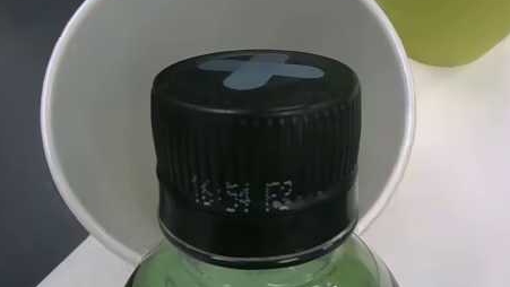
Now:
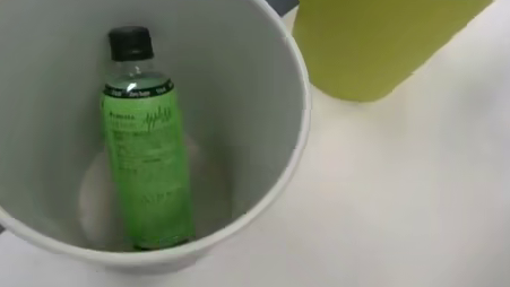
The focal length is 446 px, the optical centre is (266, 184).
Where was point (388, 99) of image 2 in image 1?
[484, 60]
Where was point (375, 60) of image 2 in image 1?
[474, 22]
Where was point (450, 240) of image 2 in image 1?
out of view
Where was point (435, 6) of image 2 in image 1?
out of view
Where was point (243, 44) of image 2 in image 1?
[331, 30]
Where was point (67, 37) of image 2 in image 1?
[148, 39]
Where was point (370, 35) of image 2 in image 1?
out of view
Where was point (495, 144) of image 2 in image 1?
out of view
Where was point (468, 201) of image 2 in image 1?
out of view
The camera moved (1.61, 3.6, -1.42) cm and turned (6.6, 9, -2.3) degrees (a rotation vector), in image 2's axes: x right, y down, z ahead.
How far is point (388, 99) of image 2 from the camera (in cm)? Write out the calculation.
In image 1: (484, 60)
Lens distortion: small
Without the rotation = (484, 60) rotated by (-6.6, -9, 2.3) degrees = (402, 126)
Parallax in y = 126 − 99 = 27 px
Pixels from centre = 126 − 184 = -58 px
Depth = (focal length × move down − pixels from centre × move ahead) / parallax = (446 × 3.6 − (-58) × (-1.42)) / 27 = (1605.6 − 82.36) / 27 = 1523.24 / 27 = 56.4 cm
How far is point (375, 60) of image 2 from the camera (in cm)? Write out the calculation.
In image 1: (474, 22)
Lens distortion: small
Without the rotation = (474, 22) rotated by (-6.6, -9, 2.3) degrees = (393, 92)
Parallax in y = 92 − 60 = 32 px
Pixels from centre = 92 − 184 = -92 px
Depth = (focal length × move down − pixels from centre × move ahead) / parallax = (446 × 3.6 − (-92) × (-1.42)) / 32 = (1605.6 − 130.64) / 32 = 1474.96 / 32 = 46.1 cm
